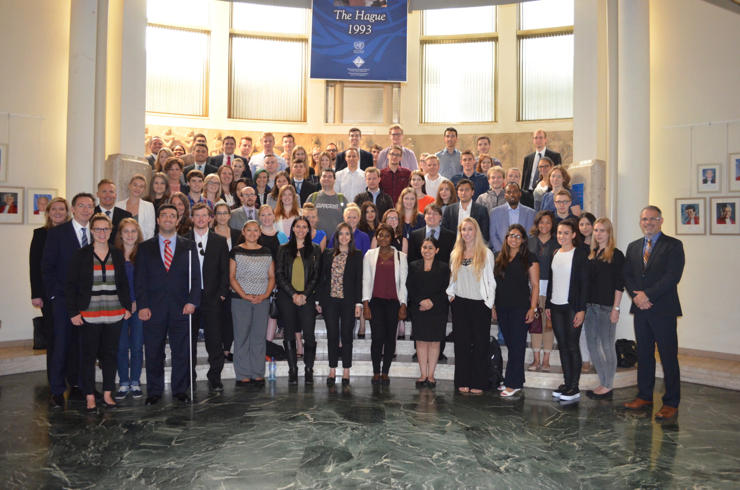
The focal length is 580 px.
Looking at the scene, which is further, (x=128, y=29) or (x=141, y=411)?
(x=128, y=29)

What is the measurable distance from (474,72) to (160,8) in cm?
782

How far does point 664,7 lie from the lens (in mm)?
7910

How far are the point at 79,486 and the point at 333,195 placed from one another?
478 centimetres

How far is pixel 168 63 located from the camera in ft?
45.6

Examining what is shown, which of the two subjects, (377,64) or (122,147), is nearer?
(122,147)

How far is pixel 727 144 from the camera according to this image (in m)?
7.36

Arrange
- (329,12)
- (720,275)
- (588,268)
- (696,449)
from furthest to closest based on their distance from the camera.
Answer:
(329,12), (720,275), (588,268), (696,449)

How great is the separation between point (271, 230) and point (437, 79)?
966cm

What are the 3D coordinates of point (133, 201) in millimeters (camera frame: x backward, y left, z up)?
(-6508, 2659, 490)

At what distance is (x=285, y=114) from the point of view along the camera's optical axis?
1470cm

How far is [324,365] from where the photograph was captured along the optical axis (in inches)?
263

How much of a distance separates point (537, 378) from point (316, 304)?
2.58m

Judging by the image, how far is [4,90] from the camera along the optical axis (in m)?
7.54

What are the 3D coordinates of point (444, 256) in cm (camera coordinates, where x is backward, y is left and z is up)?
(-663, -86, -14)

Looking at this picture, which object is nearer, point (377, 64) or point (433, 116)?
point (377, 64)

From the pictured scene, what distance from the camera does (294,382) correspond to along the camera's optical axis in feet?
20.4

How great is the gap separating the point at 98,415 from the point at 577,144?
6866 millimetres

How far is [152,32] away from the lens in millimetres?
13719

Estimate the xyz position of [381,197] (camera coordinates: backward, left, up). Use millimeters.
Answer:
(-7570, -147, 623)

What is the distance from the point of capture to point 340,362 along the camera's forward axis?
689 centimetres

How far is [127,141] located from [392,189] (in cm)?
366

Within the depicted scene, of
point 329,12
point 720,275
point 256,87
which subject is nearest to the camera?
point 720,275
